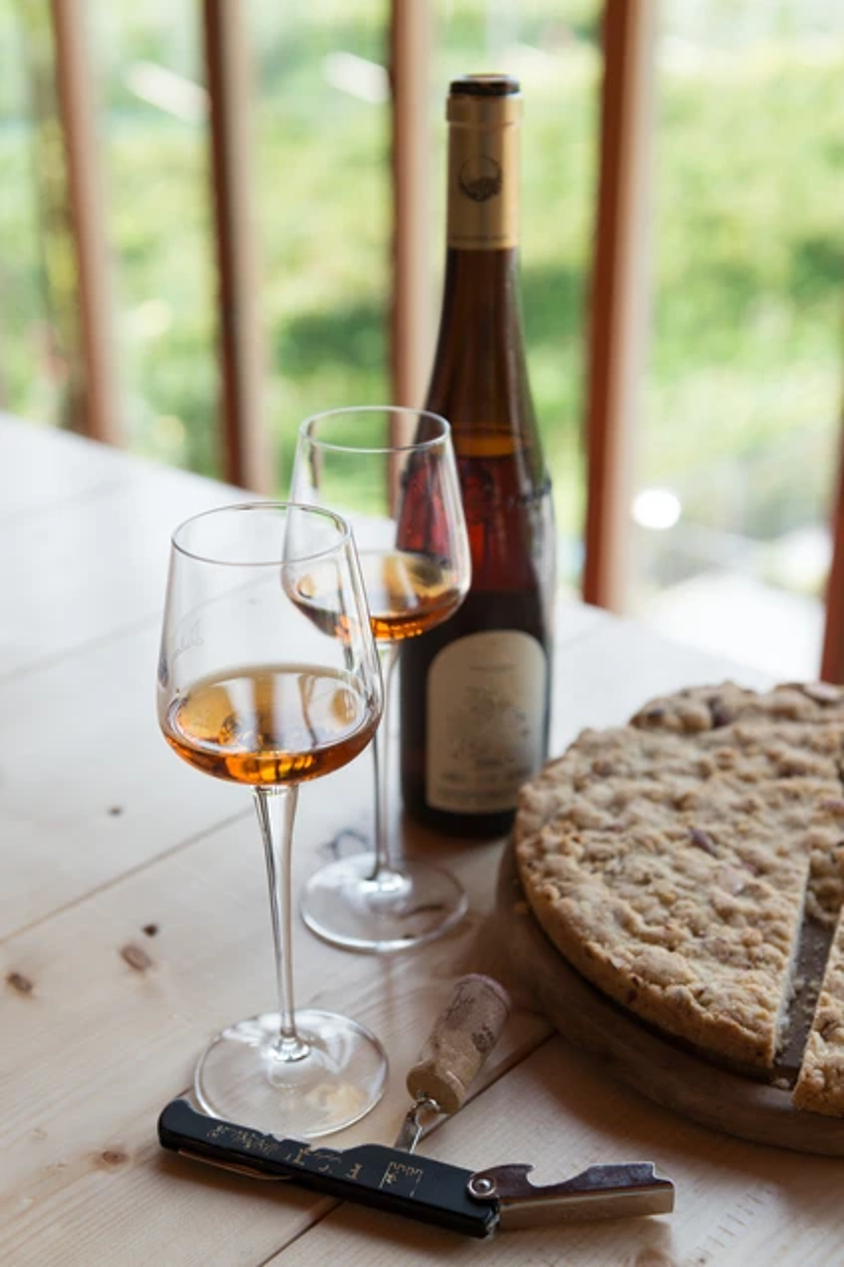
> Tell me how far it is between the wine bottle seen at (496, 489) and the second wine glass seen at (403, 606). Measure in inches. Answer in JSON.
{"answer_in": 4.0}
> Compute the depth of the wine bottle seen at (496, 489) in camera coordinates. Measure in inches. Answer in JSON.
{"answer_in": 34.3}
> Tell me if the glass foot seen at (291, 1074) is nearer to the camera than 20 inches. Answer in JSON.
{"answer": false}
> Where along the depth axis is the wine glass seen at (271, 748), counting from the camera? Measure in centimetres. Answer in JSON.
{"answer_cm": 67.0}
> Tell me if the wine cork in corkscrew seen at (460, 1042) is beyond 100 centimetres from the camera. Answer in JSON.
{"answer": false}
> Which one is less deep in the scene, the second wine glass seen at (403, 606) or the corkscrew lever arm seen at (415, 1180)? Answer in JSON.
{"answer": "corkscrew lever arm"}
